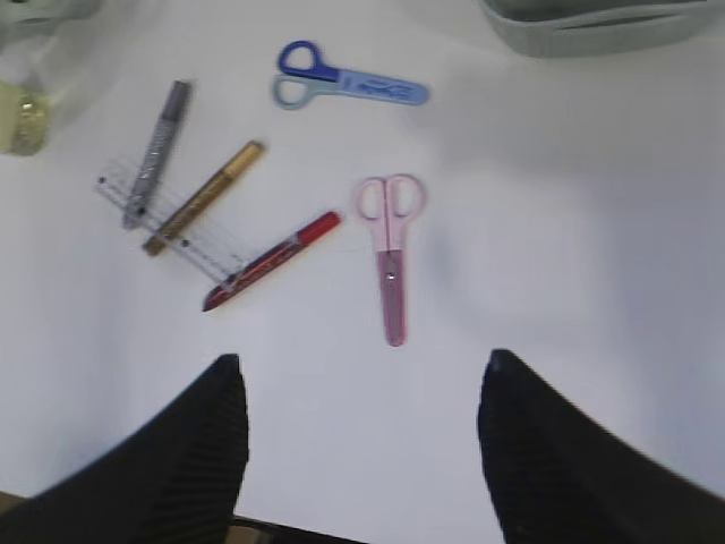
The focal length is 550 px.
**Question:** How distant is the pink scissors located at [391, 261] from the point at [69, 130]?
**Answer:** 0.327 metres

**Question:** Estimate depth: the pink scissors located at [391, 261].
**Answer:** 0.402 metres

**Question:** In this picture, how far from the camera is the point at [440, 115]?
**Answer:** 0.398 metres

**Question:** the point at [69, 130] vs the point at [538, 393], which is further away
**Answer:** The point at [69, 130]

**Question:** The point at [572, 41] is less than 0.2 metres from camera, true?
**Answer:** Nope

